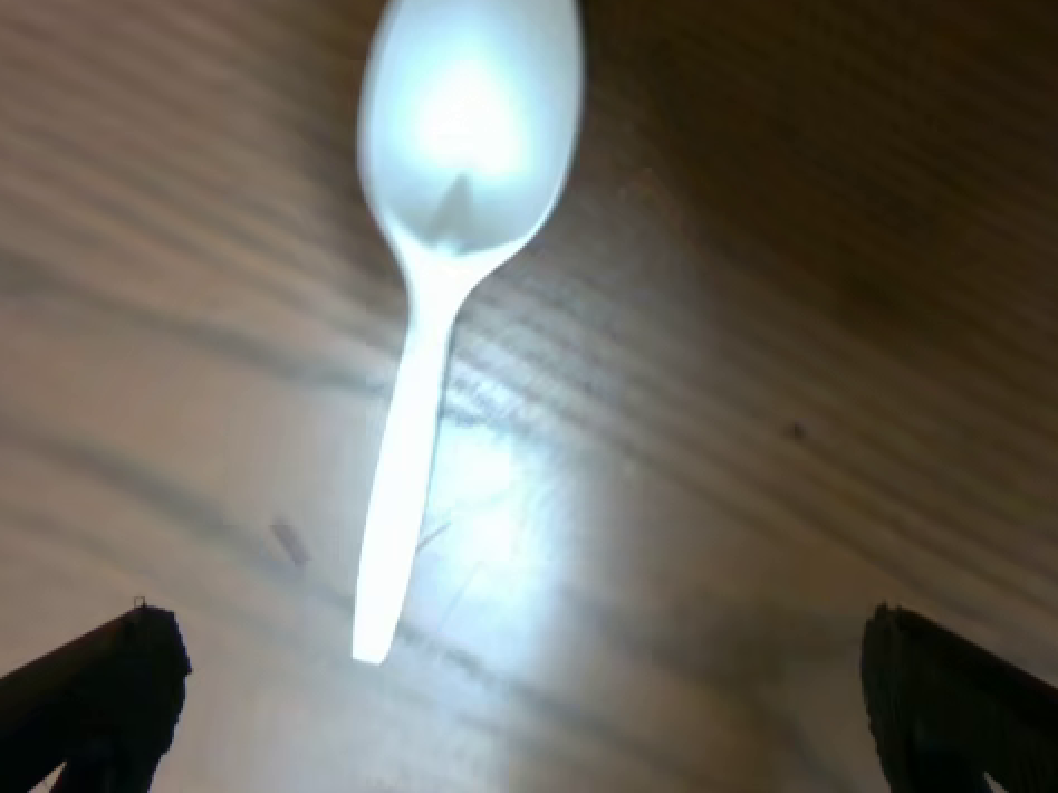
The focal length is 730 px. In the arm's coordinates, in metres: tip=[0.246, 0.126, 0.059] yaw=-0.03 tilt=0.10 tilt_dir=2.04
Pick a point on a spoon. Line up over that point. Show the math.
Spoon: at (472, 92)
Where the gripper would land: (527, 429)
Gap right in the picture ≈ -0.010 m
Gap up in the picture ≈ 0.069 m
Picture right, in the arm's axes = (cos(yaw), sin(yaw)) = (cos(-0.03), sin(-0.03)) = (1.000, -0.030)
Picture up, in the arm's axes = (-sin(yaw), cos(yaw)) = (0.030, 1.000)
Move = gap right * picture right + gap up * picture up = -0.010 * (1.000, -0.030) + 0.069 * (0.030, 1.000) = (-0.008, 0.069) m
New position = tip + move = (0.246, 0.126) + (-0.008, 0.069) = (0.238, 0.195) m
Length of the move = sqrt((-0.008)^2 + 0.069^2) = 0.069 m
Lined up already (within 0.02 m)? 0.069 >= 0.02, so no
